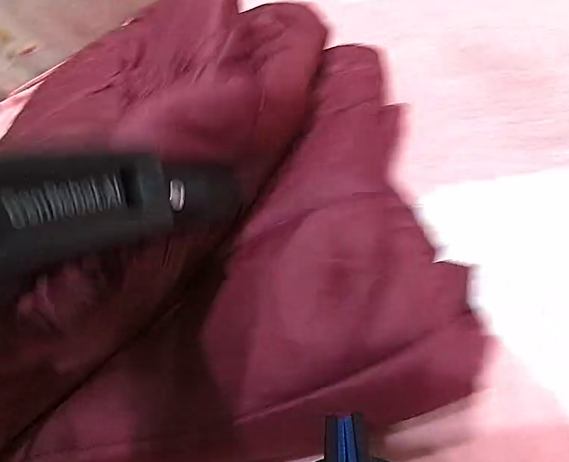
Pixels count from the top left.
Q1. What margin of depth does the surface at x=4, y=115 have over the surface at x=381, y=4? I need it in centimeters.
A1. 27 cm.

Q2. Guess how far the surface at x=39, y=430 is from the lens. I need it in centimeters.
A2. 17 cm.

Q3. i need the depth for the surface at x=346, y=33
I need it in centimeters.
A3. 39 cm.

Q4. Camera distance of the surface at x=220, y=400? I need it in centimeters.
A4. 15 cm.

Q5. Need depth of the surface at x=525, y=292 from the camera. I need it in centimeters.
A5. 16 cm.

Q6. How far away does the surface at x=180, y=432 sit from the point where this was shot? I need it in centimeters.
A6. 15 cm.

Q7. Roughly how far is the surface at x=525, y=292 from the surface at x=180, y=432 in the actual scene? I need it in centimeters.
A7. 14 cm.

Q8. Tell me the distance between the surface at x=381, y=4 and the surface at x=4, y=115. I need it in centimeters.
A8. 63 cm.

